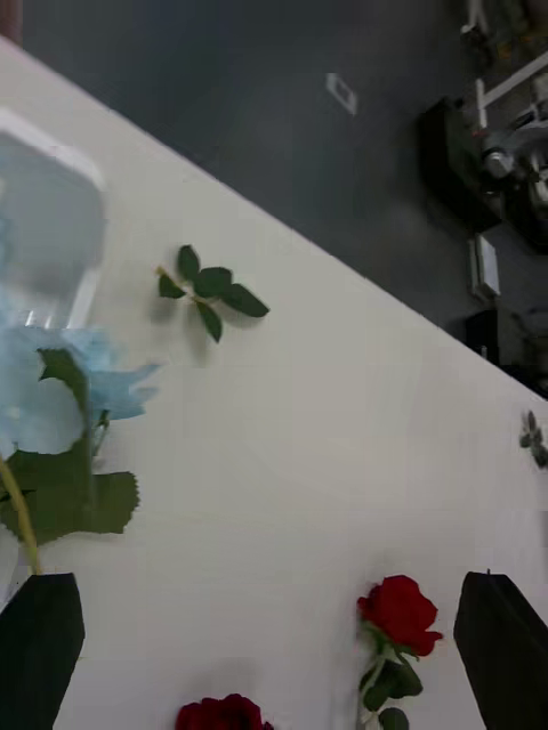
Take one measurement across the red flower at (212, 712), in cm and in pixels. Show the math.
Actual size: about 6.3 cm
Opposite edges: (179, 712), (259, 712)
Size in the image = 259 - 179 = 80 px
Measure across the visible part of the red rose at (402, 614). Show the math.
Actual size: about 5.8 cm
Opposite edges: (387, 635), (420, 592)
Size in the image = sqrt((420 - 387)^2 + (635 - 592)^2) = 54 px
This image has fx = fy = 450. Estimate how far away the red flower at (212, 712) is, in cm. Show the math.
Distance from the camera = focal length * actual size / size in the image = 450 * 6.3 / 80 = 35.4 cm
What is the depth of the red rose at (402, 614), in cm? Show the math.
Distance from the camera = focal length * actual size / size in the image = 450 * 5.8 / 54 = 48.3 cm
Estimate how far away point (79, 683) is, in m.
0.314
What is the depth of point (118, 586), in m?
0.347
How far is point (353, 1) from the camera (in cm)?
271.3
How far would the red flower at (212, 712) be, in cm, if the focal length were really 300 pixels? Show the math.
Distance from the camera = focal length * actual size / size in the image = 300 * 6.3 / 80 = 23.6 cm
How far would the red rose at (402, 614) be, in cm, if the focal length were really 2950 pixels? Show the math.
Distance from the camera = focal length * actual size / size in the image = 2950 * 5.8 / 54 = 316.9 cm
